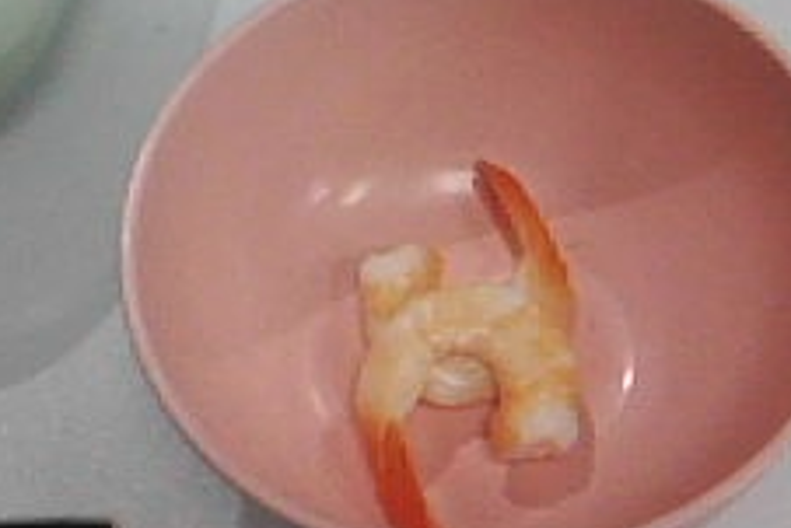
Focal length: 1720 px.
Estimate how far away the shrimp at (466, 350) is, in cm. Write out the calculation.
Real span ≈ 4.1 cm
Edges: (366, 357), (572, 344)
Span in the image = √((572 - 366)² + (357 - 344)²) = 206 px
Depth = focal length × real span / span in the image = 1720 × 4.1 / 206 = 34.2 cm
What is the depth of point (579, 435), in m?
0.341
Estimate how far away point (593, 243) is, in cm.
36.6
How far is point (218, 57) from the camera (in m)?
0.334
